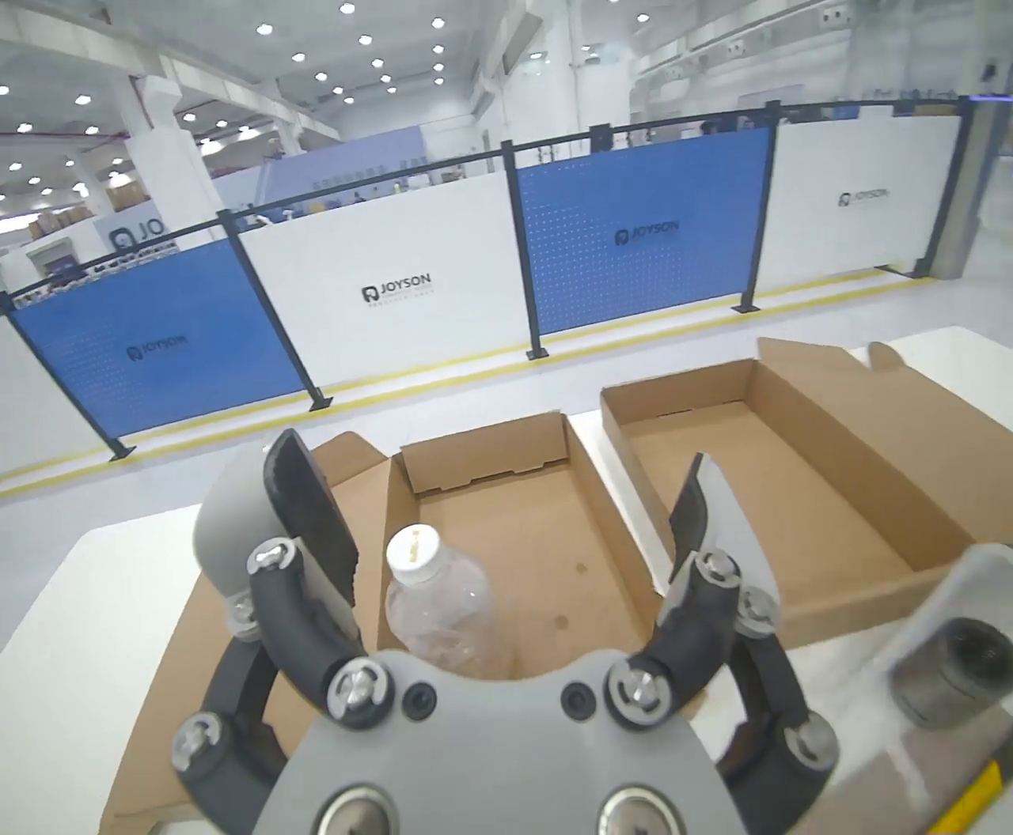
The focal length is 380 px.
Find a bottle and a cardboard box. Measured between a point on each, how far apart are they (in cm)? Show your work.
Bottle: at (441, 610), depth: about 21.7 cm
Cardboard box: at (863, 477), depth: about 35.0 cm
Gap across the image: about 39.4 cm
Depth gap = 35.0 - 21.7 = 13.3 cm
Straight-line distance = sqrt(gap across the image^2 + depth gap^2) = sqrt(39.4^2 + 13.3^2) = 41.6 cm
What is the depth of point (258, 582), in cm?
7.8
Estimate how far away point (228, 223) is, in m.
1.880
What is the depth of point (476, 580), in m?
0.230
